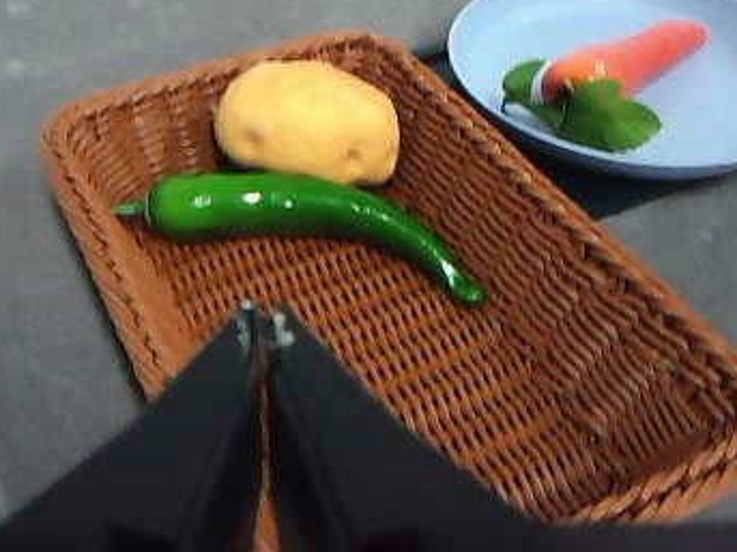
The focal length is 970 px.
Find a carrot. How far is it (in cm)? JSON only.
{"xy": [637, 59], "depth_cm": 53.5}
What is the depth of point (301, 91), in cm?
45.2
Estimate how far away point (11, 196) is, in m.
0.511
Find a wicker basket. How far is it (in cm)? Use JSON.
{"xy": [583, 391], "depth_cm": 38.4}
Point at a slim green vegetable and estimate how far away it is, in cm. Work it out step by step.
Location: (211, 205)
Edge pixels: (152, 187), (452, 254)
Size in pixels = √((452 - 152)² + (254 - 187)²) = 307 px
Real size ≈ 14.0 cm
Distance from the camera = focal length × real size / size in pixels = 970 × 14.0 / 307 = 44.2 cm
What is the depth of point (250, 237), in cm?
46.0
